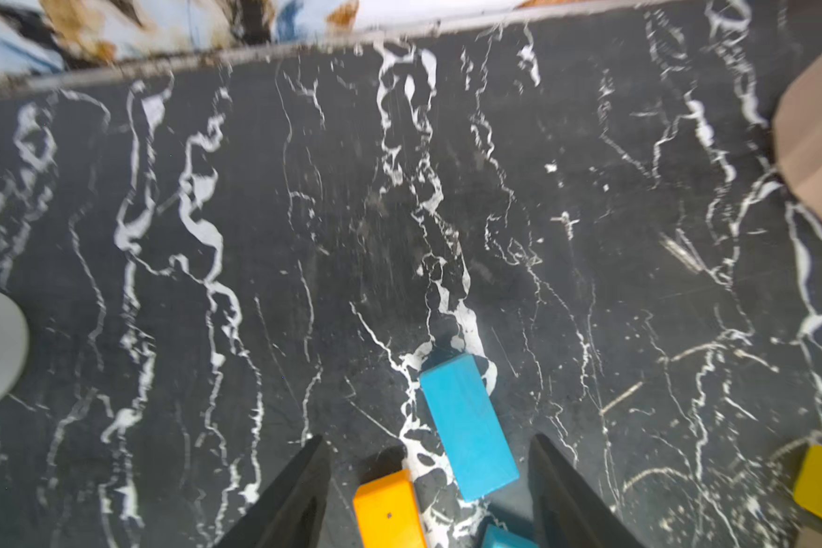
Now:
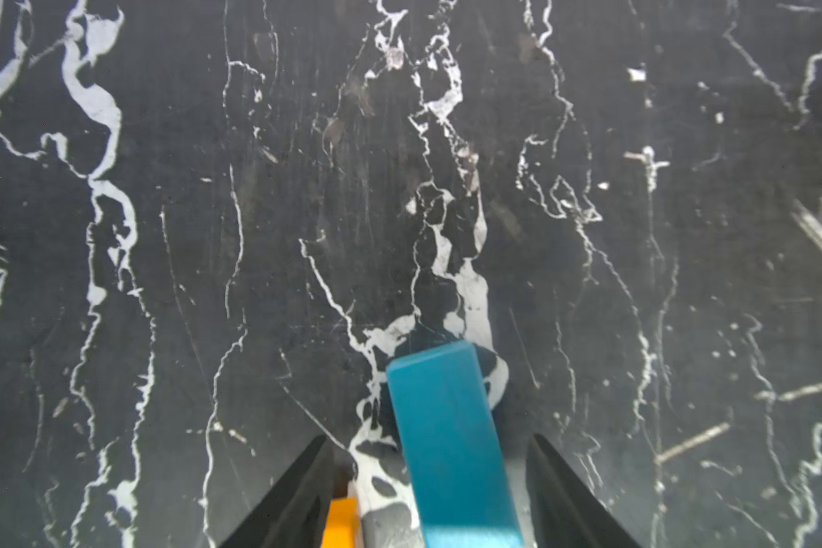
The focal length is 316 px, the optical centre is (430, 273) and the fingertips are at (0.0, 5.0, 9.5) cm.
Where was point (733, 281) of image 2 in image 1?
[630, 289]
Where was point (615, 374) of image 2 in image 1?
[566, 360]
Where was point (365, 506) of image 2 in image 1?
[415, 474]
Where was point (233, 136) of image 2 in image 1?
[298, 241]
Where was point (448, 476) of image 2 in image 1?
[467, 439]
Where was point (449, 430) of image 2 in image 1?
[463, 412]
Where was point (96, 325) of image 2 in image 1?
[220, 380]
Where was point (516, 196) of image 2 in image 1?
[486, 254]
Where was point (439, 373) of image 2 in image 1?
[452, 376]
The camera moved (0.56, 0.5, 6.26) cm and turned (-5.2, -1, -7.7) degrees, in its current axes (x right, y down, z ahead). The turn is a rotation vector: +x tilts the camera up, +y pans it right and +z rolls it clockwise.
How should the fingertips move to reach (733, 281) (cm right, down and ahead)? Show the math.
Match in image 1: (630, 289)
Lens distortion: small
With the camera's turn undone = (630, 289) rotated by (5.2, 1, 7.7) degrees = (635, 288)
Parallax in x = 635 − 733 = -98 px
Pixels from centre = 635 − 430 = 205 px
Depth = (focal length × move right − pixels from centre × move ahead) ÷ parallax = (316 × 0.56 − 205 × 6.26) ÷ (-98) = (176.96 − 1283.3) ÷ (-98) = -1106.34 ÷ (-98) = 11.3 cm
Right of the camera = (x − centre x) × depth ÷ focal length = (733 − 430) × 11.3 ÷ 316 = 10.8 cm
Down from the camera = (y − centre y) × depth ÷ focal length = (281 − 273) × 11.3 ÷ 316 = 0.3 cm
Offset = (right, down, depth) − fingertips = (10.8, 0.3, 11.3) − (0.0, 5.0, 9.5) = (10.8, -4.7, 1.8) cm
If I closed now, would that point be between the fingertips? no
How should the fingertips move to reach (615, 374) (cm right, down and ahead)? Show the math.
Match in image 1: (566, 360)
Lens distortion: small
With the camera's turn undone = (566, 360) rotated by (5.2, 1, 7.7) degrees = (559, 348)
Parallax in x = 559 − 615 = -56 px
Pixels from centre = 559 − 430 = 129 px
Depth = (focal length × move right − pixels from centre × move ahead) ÷ parallax = (316 × 0.56 − 129 × 6.26) ÷ (-56) = (176.96 − 807.54) ÷ (-56) = -630.58 ÷ (-56) = 11.3 cm
Right of the camera ≈ 6.7 cm
Down from the camera ≈ 3.4 cm
Offset = (right, down, depth) − fingertips = (6.7, 3.4, 11.3) − (0.0, 5.0, 9.5) = (6.7, -1.6, 1.8) cm
If I closed now, would that point be between the fingertips? no
